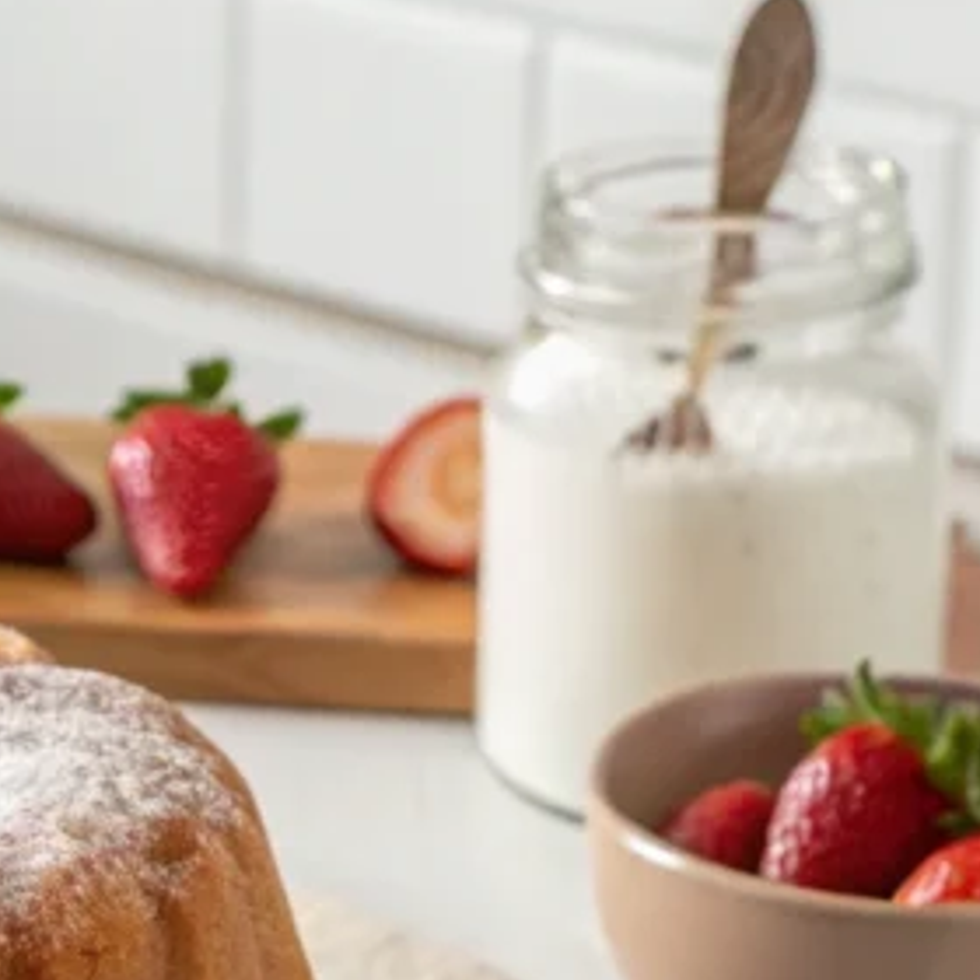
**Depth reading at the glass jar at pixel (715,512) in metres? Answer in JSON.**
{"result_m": 1.26}

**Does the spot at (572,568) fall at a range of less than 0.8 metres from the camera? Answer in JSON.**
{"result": false}

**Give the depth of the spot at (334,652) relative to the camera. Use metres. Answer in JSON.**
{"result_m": 1.37}

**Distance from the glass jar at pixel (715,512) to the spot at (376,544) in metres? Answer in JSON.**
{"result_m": 0.17}

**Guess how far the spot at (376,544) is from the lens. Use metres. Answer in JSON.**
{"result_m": 1.42}

